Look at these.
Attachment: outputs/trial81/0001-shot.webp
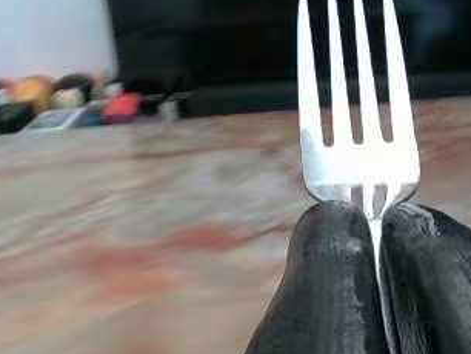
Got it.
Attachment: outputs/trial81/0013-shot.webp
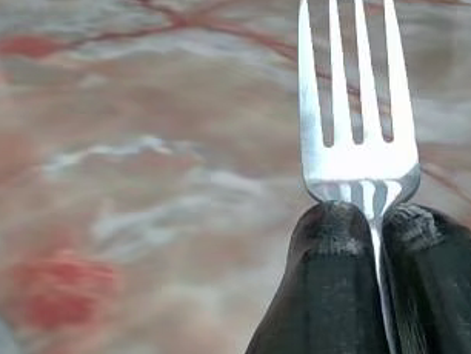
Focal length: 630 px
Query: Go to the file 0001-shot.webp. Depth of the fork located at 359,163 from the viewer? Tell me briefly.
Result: Its depth is about 11.7 cm.
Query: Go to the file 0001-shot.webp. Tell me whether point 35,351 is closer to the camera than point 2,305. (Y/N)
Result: Y
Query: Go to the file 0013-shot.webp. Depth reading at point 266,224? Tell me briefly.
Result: Approximately 25.9 cm.
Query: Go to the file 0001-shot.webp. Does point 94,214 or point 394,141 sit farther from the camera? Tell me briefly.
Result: Point 94,214, it's more distant.
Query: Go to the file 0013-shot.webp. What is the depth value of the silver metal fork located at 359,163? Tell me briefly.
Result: I'd say 12.1 cm.
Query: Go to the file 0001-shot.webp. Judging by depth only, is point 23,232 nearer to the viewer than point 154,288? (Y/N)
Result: N
